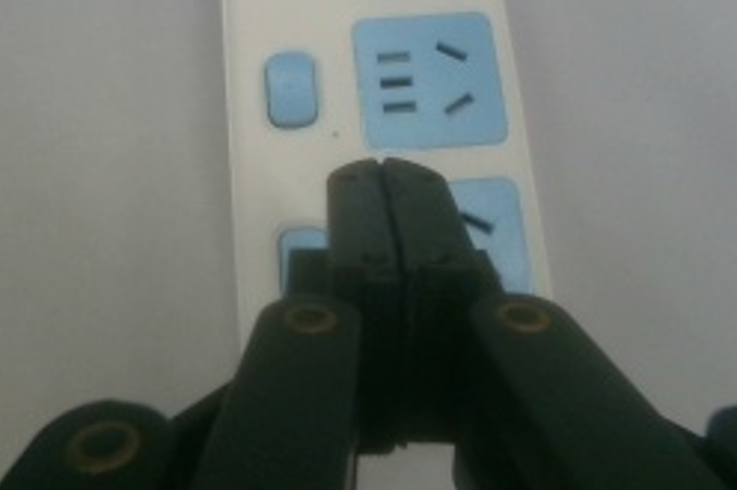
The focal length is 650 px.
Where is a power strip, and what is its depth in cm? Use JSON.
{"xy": [364, 19], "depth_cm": 15.8}
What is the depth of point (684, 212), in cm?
17.7
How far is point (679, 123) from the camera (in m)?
0.183
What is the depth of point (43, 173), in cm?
17.6
